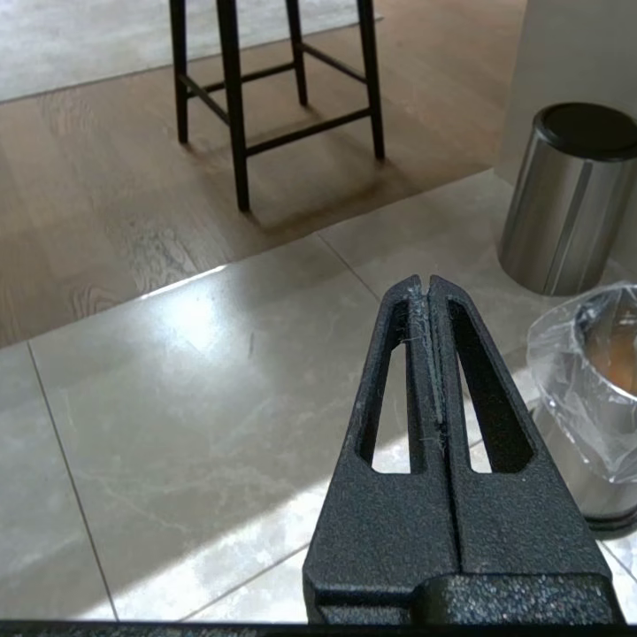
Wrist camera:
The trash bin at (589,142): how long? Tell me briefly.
Probably 36.6 cm.
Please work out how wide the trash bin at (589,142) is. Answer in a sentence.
I'd estimate 19.9 cm.
